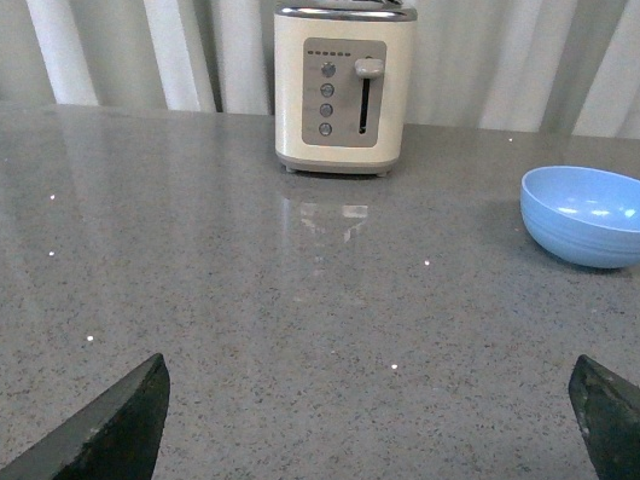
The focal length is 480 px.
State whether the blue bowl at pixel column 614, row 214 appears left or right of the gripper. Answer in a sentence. Aligning the TCP with the blue bowl requires a shift to the right.
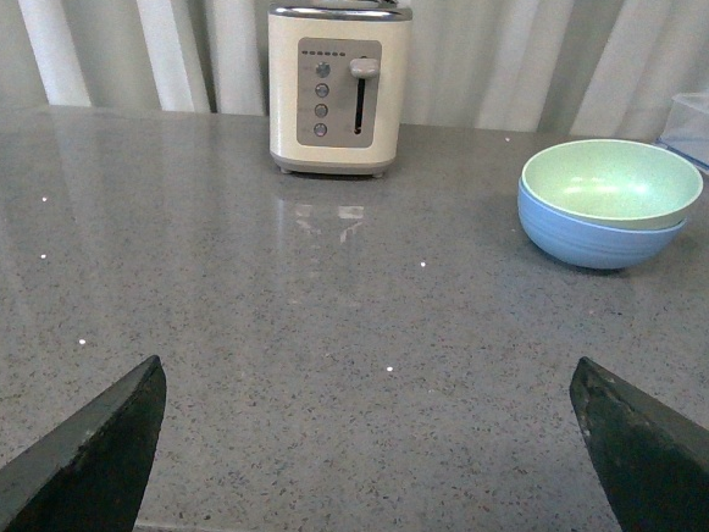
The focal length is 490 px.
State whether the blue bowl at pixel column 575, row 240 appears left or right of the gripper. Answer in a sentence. Aligning the TCP with the blue bowl at pixel column 575, row 240 requires a shift to the right.
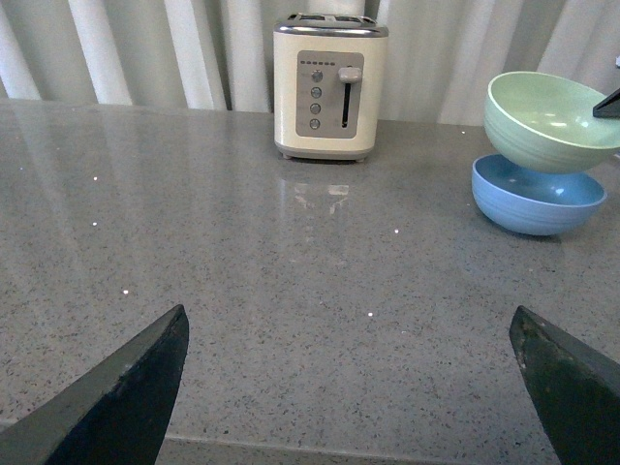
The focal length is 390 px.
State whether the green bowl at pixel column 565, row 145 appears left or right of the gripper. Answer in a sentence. Aligning the TCP with the green bowl at pixel column 565, row 145 requires a shift to the right.
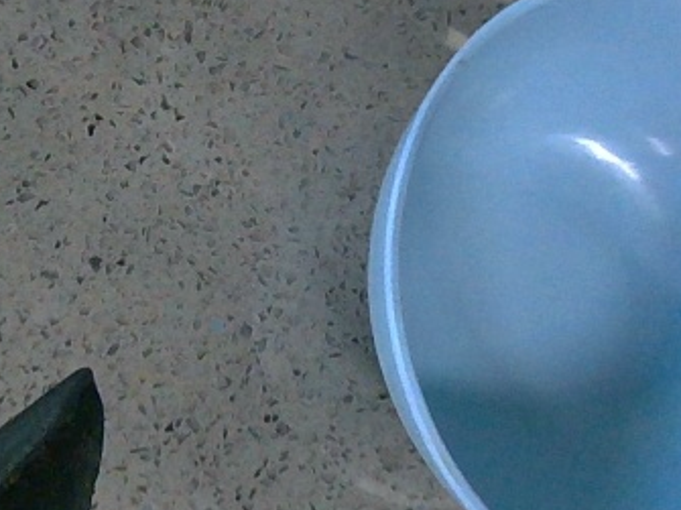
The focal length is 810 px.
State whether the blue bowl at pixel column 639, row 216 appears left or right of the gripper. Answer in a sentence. Aligning the TCP with the blue bowl requires a shift to the right.
